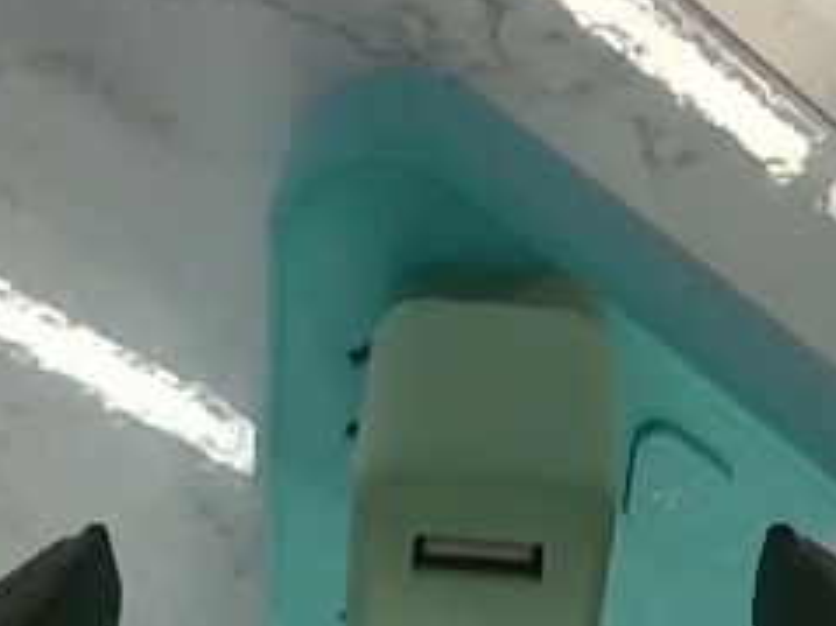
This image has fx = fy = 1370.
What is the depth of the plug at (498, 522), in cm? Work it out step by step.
Real size ≈ 2.5 cm
Edge pixels: (350, 517), (612, 526)
Size in the image = √((612 − 350)² + (526 − 517)²) = 262 px
Depth = focal length × real size / size in the image = 1370 × 2.5 / 262 = 13.1 cm
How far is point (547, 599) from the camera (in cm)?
13.3
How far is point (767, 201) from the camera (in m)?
0.206
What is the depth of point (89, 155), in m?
0.187
